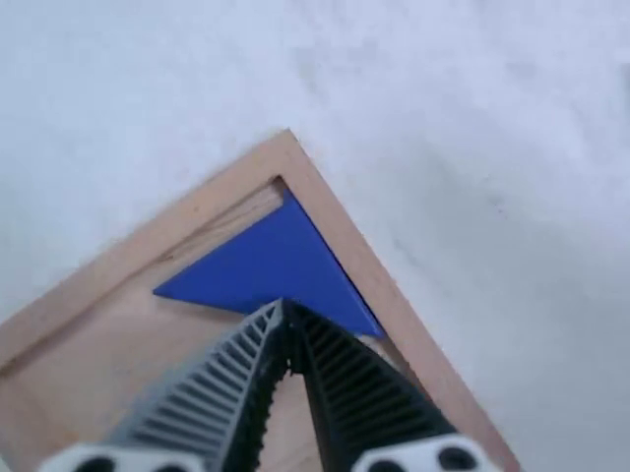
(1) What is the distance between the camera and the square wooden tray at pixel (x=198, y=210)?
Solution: Approx. 0.123 m.
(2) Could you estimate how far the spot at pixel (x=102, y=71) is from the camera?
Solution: Approx. 0.130 m.
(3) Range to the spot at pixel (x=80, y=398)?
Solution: Approx. 0.131 m.
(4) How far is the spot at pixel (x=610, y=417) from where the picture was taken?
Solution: Approx. 0.133 m.
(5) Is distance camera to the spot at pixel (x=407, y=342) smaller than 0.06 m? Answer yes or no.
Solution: No.
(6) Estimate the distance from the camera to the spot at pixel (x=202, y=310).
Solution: Approx. 0.130 m.
